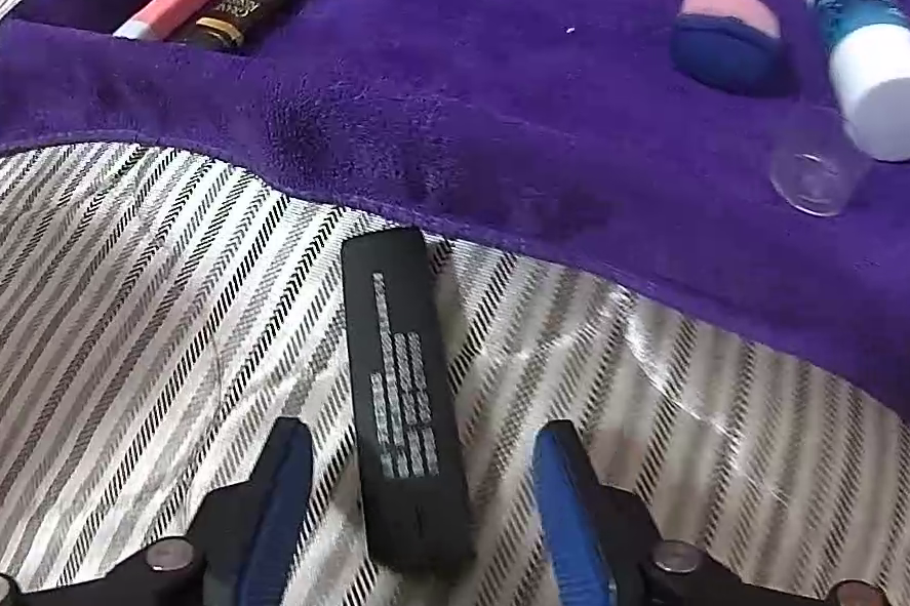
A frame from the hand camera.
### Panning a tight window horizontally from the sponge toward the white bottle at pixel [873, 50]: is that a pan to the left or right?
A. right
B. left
A. right

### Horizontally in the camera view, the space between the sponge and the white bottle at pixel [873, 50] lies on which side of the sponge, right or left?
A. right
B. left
A. right

